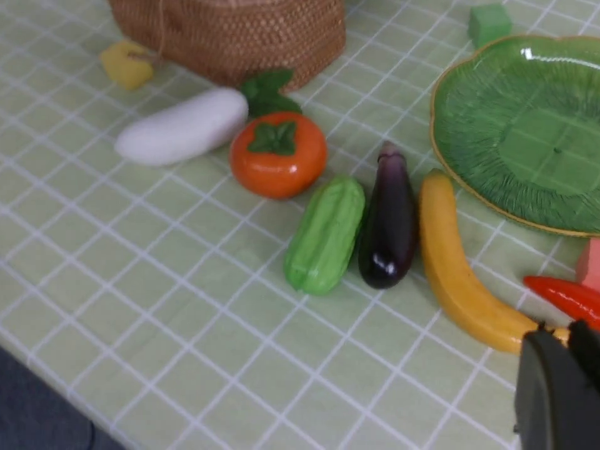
[INFO] the persimmon width across (centimeters): 8.5
[INFO] breadth of the eggplant at column 390, row 225 (centimeters): 4.4
[INFO] larger camera distance the persimmon or the long yellow banana: persimmon
